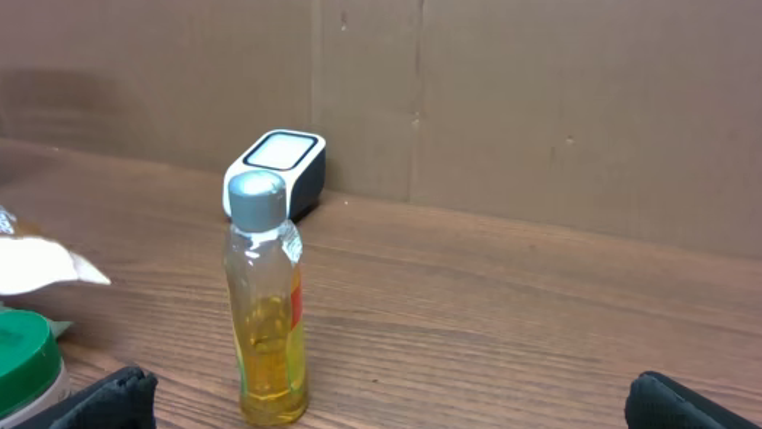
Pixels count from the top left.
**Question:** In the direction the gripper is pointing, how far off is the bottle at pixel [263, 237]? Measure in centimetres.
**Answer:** 16.0 centimetres from the fingertips.

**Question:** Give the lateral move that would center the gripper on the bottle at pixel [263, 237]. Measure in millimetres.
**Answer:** I'd say 77 millimetres to the left.

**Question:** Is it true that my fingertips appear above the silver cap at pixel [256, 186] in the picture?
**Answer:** No.

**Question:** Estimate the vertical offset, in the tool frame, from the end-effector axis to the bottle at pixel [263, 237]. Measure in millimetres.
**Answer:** The up/down move of the end effector in its own frame that lines it up with the bottle at pixel [263, 237] is 45 millimetres down.

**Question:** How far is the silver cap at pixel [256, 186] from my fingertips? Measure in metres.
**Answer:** It's 0.185 metres.

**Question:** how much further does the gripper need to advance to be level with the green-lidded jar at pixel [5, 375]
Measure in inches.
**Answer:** 4.1 inches along the approach axis.

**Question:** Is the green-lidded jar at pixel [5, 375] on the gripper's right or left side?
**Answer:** Easy: left.

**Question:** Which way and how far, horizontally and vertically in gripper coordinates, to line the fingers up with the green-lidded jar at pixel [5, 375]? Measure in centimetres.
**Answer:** It's 19.5 centimetres to the left and 9.3 centimetres down.

